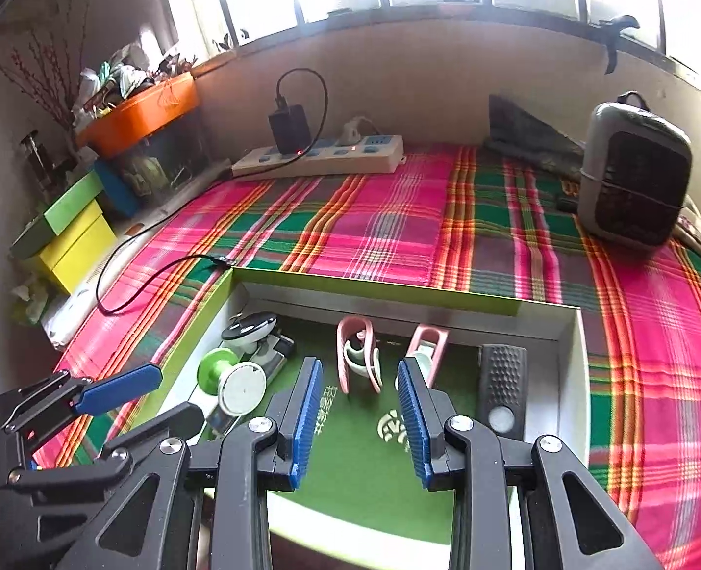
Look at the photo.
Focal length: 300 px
Taking depth into account, the shallow box at pixel (572, 354) and the black textured remote at pixel (501, 389) are 2.0 inches apart.
The distance from the spot at pixel (421, 439) to the spot at pixel (464, 438) is 0.5 inches.
Between the black textured remote at pixel (501, 389) and the spot at pixel (119, 256), the nearer to the camera turns out to be the black textured remote at pixel (501, 389).
Seen from the camera, the shallow box at pixel (572, 354) lies at a depth of 5.2 inches.
Going straight from the spot at pixel (177, 264) to the spot at pixel (269, 50) covers 14.7 inches.
